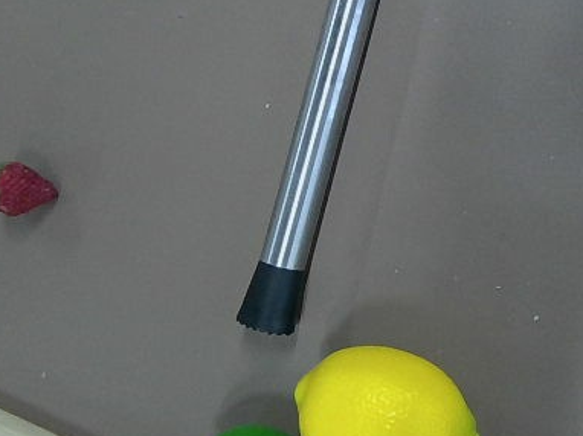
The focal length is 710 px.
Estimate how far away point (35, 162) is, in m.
0.442
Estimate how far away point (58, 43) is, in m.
0.443
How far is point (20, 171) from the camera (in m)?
0.420
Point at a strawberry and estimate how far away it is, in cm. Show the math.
Position in the image: (17, 189)
Edges: (22, 165), (22, 212)
Size in pixels = 212 - 165 = 47 px
Actual size ~ 2.8 cm
Distance from the camera = focal length * actual size / size in pixels = 710 * 2.8 / 47 = 42.3 cm
